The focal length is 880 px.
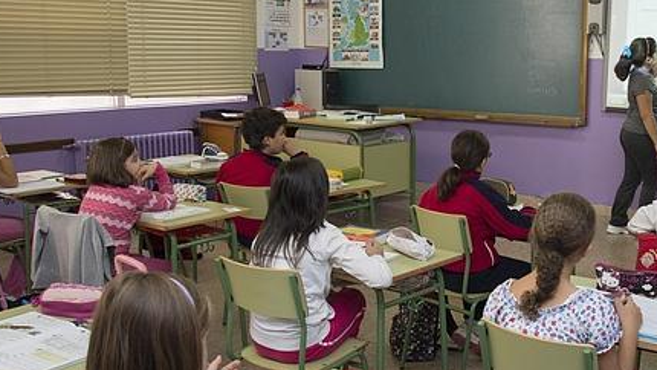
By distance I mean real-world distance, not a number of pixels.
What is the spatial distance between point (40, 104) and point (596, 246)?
4377mm

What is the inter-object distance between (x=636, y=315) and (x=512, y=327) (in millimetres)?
325

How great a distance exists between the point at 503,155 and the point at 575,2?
4.83 ft

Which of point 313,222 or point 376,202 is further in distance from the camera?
point 376,202

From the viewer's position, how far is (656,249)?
3164mm

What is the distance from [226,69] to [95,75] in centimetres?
137

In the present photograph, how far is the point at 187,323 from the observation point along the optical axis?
54.8 inches

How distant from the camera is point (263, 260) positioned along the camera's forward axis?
3023 mm

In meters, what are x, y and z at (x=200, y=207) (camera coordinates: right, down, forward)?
(-0.63, 0.11, 4.35)

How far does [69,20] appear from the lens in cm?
694

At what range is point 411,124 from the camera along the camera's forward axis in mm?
7492

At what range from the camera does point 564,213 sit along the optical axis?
7.52ft

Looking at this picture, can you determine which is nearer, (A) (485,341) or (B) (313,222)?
(A) (485,341)

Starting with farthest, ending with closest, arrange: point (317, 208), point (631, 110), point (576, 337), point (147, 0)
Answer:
point (147, 0)
point (631, 110)
point (317, 208)
point (576, 337)

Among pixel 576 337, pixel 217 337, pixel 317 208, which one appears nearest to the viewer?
pixel 576 337

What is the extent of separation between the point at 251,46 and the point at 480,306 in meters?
5.06

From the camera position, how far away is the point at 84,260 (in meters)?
3.42

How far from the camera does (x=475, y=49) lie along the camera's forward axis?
7589mm

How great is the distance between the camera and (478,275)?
12.6 ft

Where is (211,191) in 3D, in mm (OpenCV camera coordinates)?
(-689, 40, 5227)

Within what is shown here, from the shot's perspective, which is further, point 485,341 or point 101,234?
point 101,234

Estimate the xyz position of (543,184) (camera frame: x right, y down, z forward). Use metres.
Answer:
(1.85, -0.01, 7.46)

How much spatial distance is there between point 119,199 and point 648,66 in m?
4.05
